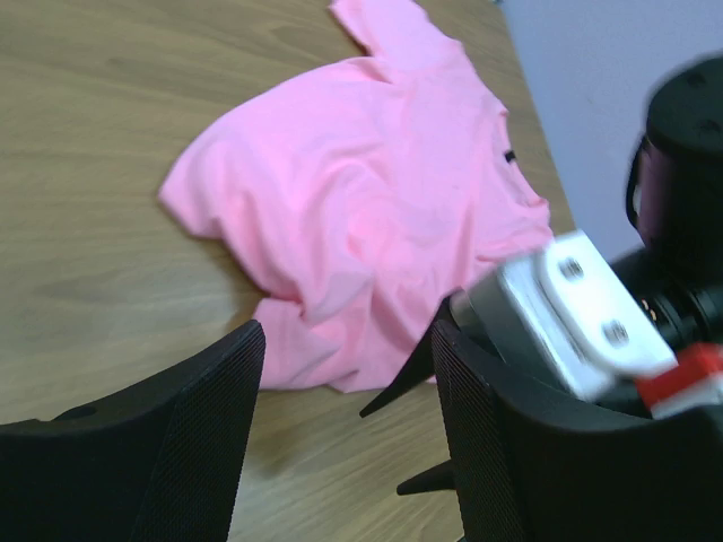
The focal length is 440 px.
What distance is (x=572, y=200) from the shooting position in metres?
0.78

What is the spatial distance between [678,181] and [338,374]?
0.24 m

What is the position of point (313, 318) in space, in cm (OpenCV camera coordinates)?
(-3.5, 2.9, 30.5)

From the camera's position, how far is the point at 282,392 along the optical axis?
30.0cm

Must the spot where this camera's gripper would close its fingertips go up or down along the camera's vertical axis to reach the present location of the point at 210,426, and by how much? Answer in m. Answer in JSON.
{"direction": "down", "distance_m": 0.018}

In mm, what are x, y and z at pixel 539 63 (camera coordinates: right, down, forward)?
(319, -390, 800)

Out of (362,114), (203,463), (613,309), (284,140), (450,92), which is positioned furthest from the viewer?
(450,92)

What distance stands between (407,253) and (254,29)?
0.781 feet

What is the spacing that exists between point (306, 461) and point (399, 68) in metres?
0.43

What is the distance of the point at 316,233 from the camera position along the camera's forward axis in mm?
346

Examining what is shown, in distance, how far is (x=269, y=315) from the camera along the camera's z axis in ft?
0.94

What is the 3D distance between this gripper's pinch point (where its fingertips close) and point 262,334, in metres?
0.03

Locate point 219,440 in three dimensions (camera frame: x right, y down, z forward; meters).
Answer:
(-0.036, 0.040, 0.108)

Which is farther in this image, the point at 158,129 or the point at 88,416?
the point at 158,129

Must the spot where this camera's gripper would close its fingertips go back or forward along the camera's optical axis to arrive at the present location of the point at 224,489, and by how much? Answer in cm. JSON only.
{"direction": "back", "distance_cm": 3.8}

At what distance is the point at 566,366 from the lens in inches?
4.37

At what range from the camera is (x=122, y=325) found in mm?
245

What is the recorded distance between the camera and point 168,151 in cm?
29.2

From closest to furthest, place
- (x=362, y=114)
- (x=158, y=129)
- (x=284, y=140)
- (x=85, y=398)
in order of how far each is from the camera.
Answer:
(x=85, y=398), (x=158, y=129), (x=284, y=140), (x=362, y=114)

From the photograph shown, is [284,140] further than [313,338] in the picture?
Yes

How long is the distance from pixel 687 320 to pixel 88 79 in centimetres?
34.0

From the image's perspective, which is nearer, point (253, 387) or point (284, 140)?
point (253, 387)

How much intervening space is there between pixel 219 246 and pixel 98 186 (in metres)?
0.08

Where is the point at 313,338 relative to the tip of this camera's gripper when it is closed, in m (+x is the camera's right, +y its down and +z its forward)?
(-0.029, 0.025, 0.154)

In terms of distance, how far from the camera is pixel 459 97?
0.59m

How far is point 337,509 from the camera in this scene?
30.2 cm

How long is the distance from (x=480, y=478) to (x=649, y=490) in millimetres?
55
